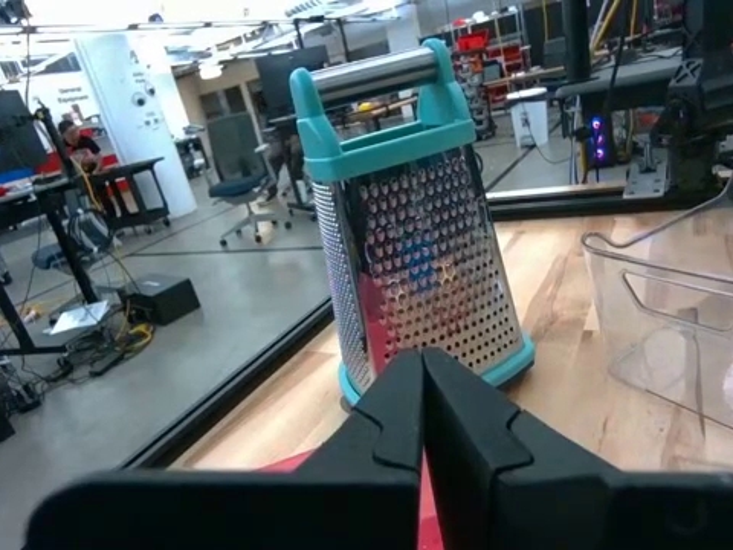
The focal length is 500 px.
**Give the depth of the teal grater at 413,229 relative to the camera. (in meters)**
Approx. 0.326 m

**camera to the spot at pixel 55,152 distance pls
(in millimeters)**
Approx. 2805 mm

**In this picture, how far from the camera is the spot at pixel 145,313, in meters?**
Approx. 3.036 m

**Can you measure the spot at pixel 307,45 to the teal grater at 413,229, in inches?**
Approx. 210.7 in

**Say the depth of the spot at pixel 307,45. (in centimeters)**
Approx. 510.0 cm

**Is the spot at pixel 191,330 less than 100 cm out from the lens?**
No

